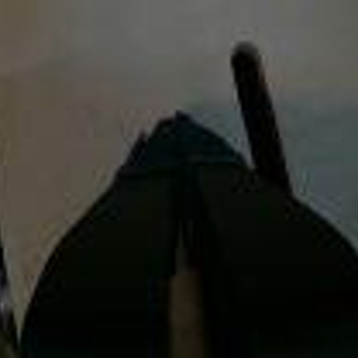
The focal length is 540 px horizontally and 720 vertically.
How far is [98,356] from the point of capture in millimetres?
73

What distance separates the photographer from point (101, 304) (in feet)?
0.256

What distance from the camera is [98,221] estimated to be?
3.86 inches

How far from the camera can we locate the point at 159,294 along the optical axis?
80mm

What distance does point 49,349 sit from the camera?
7.3 cm

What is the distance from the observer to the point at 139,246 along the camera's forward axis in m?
0.091

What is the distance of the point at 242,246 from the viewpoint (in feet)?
0.300

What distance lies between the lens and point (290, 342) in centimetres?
7.5

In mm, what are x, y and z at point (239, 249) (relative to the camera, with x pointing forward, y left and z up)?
(91, -10, -9)

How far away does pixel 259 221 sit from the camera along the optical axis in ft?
0.321
